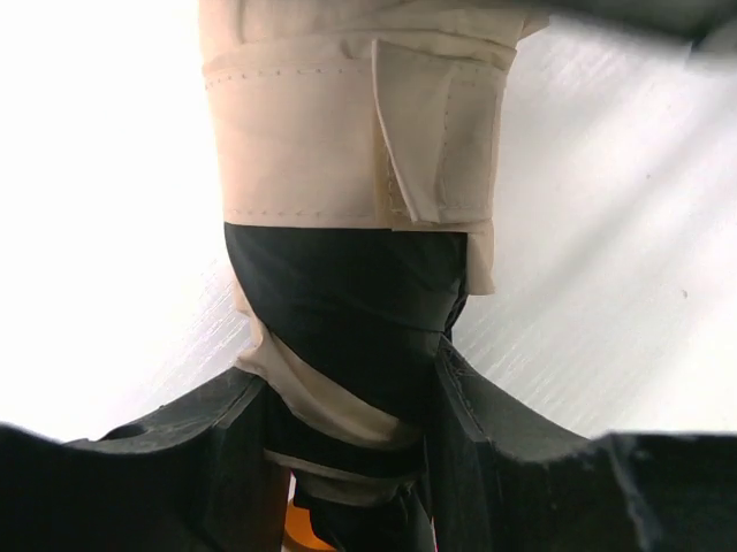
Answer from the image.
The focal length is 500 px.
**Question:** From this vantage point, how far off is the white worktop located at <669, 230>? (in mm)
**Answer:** 157 mm

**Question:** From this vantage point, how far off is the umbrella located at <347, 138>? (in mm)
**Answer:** 92 mm

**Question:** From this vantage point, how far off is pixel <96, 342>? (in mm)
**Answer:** 144 mm

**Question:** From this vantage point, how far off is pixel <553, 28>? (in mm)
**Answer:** 138 mm

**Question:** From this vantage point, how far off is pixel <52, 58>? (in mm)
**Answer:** 126 mm

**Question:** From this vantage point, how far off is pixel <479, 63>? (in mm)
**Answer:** 89 mm

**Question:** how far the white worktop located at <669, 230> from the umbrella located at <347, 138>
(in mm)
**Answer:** 120 mm

